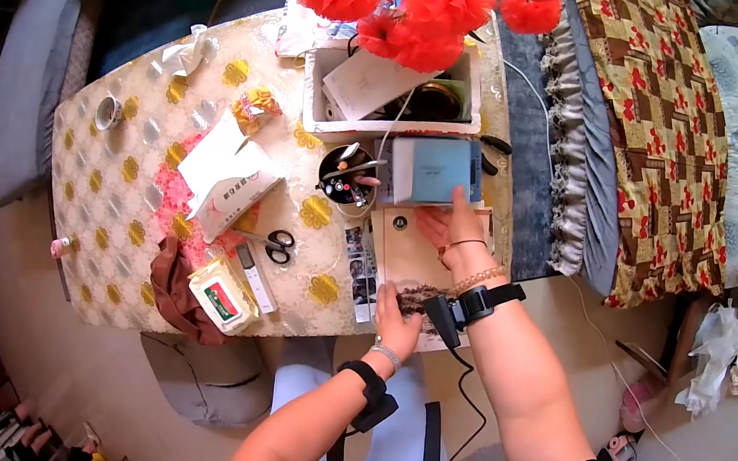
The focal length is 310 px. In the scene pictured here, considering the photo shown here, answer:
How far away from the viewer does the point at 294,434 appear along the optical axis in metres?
0.270

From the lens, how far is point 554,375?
10.34 inches

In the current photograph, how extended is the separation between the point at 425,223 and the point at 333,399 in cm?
28.2

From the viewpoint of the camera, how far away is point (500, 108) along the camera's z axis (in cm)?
55.0

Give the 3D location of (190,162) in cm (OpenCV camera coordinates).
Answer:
(-38.0, -14.8, 57.4)

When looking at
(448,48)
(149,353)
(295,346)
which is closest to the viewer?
(448,48)

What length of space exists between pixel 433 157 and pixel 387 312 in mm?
244

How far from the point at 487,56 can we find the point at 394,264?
1.513 ft

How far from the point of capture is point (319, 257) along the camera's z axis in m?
0.611

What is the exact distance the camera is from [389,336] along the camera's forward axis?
1.401ft

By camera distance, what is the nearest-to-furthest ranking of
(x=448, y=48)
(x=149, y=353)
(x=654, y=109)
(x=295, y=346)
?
(x=448, y=48)
(x=654, y=109)
(x=295, y=346)
(x=149, y=353)

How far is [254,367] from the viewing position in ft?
3.314

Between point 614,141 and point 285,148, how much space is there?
0.795m

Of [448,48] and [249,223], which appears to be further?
[249,223]

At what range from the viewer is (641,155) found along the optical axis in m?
0.554

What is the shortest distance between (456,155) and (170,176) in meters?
0.588

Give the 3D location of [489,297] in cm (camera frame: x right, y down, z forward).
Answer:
(13.8, 7.6, 33.4)

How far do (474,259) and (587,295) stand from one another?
44.18 inches

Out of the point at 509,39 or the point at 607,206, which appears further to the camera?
the point at 509,39

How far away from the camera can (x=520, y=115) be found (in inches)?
38.13

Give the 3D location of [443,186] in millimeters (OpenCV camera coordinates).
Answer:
(108, -65, 443)

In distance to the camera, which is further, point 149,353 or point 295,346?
point 149,353

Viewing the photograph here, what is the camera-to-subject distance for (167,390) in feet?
3.430
